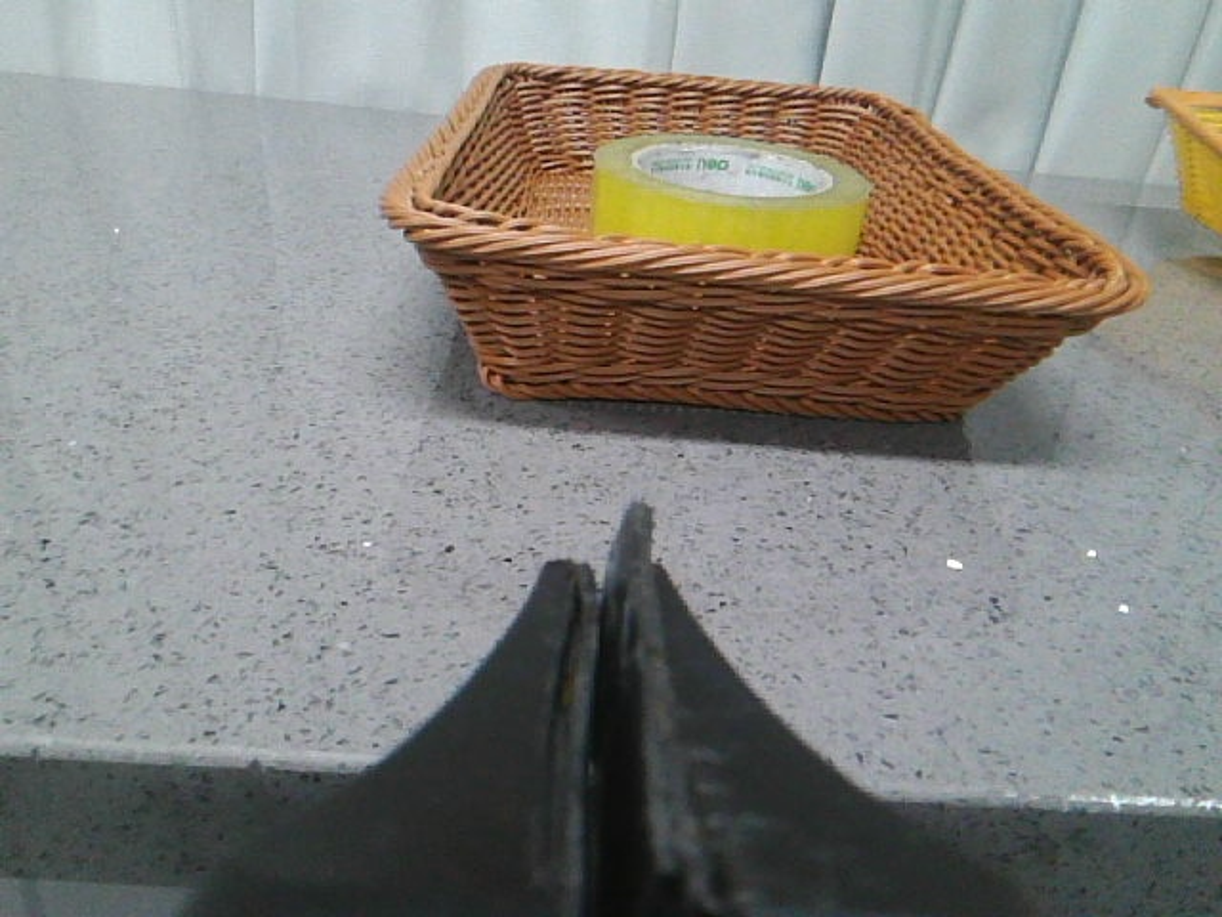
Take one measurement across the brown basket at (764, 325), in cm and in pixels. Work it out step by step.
Real size ≈ 23.0 cm
Edge pixels: (392, 224), (1132, 265)
Apparent size = √((1132 - 392)² + (265 - 224)²) = 741 px
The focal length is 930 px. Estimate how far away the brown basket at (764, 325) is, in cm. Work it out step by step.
Distance = focal length × real size / apparent size = 930 × 23.0 / 741 = 28.9 cm
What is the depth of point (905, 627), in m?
0.233
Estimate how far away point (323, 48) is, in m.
0.719
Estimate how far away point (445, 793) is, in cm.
6.1
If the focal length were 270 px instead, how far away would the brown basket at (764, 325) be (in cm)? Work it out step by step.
Distance = focal length × real size / apparent size = 270 × 23.0 / 741 = 8.4 cm
